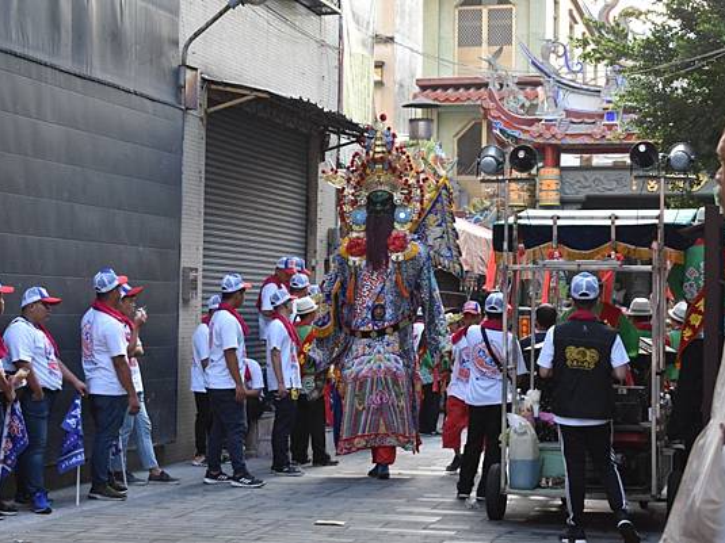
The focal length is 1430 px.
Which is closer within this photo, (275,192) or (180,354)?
(180,354)

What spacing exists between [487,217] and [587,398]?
22812 millimetres

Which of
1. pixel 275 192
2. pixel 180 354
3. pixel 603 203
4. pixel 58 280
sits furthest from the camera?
pixel 603 203

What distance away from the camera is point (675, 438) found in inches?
447

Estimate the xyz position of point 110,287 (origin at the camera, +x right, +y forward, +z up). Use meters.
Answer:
(-2.20, 12.50, -0.14)

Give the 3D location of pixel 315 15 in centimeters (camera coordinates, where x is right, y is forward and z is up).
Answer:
(-68, 2051, 367)

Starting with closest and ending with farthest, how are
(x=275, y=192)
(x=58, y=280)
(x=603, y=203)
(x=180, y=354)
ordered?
(x=58, y=280) → (x=180, y=354) → (x=275, y=192) → (x=603, y=203)

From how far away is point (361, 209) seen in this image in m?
15.3

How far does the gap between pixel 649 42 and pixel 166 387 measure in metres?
10.3

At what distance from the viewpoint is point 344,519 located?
11.6m

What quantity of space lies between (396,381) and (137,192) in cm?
327

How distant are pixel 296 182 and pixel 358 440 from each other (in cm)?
596

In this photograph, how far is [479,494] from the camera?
12751 millimetres

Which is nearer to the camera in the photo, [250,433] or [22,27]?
[22,27]

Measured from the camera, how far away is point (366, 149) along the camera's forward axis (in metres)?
15.4

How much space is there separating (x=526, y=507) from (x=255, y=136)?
721 cm

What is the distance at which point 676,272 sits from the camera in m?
12.2

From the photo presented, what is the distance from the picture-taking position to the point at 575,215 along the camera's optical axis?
12.0 m

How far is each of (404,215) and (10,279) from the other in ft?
15.6

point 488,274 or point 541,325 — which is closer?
point 541,325

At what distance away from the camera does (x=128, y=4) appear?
46.8 feet

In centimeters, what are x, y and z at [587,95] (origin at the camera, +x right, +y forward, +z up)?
(521, 3313, 408)

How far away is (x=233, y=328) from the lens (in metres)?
13.7
